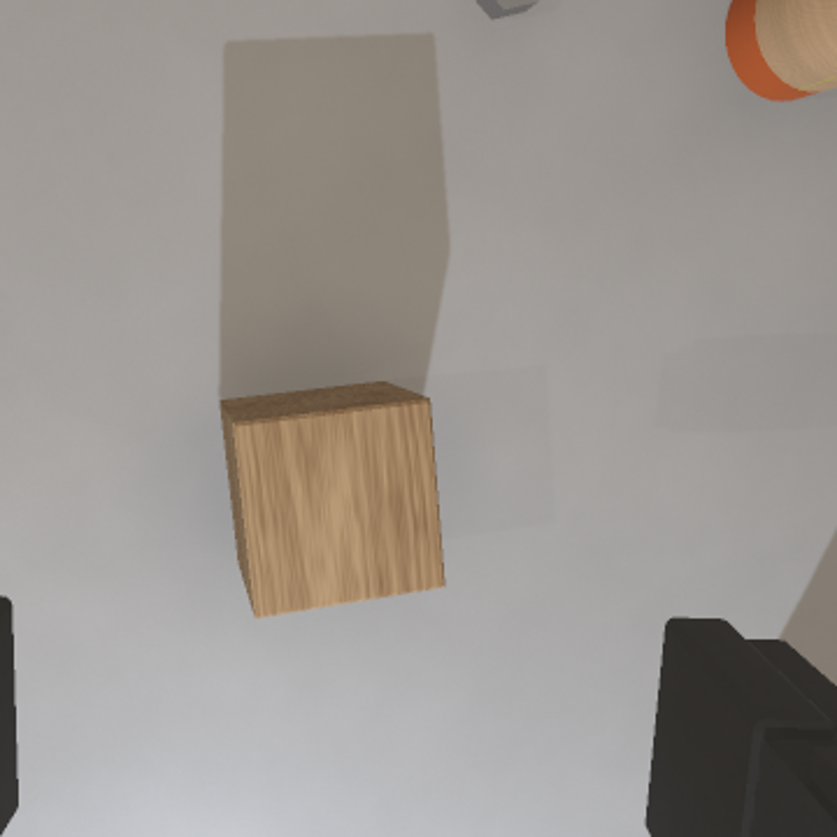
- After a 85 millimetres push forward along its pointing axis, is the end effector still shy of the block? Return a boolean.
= true
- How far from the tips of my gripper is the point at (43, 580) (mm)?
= 189
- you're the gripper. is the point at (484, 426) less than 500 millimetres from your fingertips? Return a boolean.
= true
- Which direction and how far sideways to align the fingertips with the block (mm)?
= 3 to the left
